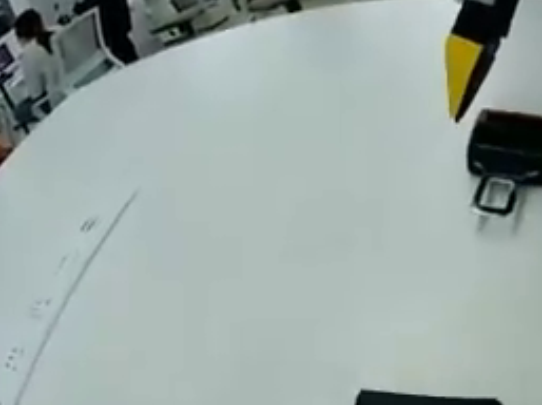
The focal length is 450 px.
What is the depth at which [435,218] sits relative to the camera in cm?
22.3

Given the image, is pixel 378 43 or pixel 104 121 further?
pixel 104 121

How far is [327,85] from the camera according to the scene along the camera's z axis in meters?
0.40

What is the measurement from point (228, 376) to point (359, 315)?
6.7 cm

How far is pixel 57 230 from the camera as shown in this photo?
15.63 inches

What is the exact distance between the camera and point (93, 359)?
9.61 inches

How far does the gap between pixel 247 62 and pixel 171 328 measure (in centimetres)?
38.7

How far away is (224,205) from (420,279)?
151mm

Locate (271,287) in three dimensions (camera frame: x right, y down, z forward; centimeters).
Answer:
(0.0, 4.3, 22.7)

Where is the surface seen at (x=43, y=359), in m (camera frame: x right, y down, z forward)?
(-0.163, 0.089, 0.267)

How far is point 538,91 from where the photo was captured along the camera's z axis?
0.30 metres

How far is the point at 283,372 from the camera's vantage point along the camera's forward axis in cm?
18.5

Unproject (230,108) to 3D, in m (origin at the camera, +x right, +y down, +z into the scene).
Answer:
(-0.043, -0.092, 0.434)

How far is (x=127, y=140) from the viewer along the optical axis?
491mm

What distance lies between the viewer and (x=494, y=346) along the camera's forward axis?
0.509ft

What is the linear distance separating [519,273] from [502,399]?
0.215ft

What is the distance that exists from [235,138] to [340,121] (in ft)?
0.30

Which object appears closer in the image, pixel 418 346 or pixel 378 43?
pixel 418 346

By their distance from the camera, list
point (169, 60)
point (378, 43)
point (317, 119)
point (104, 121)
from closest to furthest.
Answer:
point (317, 119) < point (378, 43) < point (104, 121) < point (169, 60)

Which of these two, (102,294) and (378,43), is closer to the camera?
(102,294)

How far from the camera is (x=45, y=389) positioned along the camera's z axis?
0.804 feet

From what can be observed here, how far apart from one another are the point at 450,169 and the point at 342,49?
267 mm

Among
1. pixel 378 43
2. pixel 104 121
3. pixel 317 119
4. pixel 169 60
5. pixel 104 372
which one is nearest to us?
pixel 104 372
